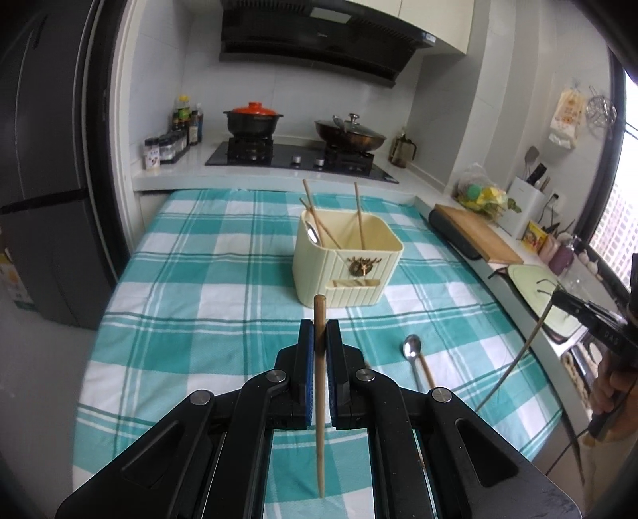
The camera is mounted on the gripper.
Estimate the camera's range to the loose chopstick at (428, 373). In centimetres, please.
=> 33.5cm
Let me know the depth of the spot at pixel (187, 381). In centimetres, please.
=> 26.3cm
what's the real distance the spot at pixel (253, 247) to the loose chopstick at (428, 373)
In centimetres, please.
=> 41.6cm
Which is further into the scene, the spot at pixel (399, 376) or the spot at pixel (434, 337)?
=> The spot at pixel (434, 337)
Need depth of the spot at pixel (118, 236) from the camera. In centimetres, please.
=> 63.0cm
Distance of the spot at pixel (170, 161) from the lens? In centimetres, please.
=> 71.2cm
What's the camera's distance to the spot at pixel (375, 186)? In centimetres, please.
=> 82.9cm
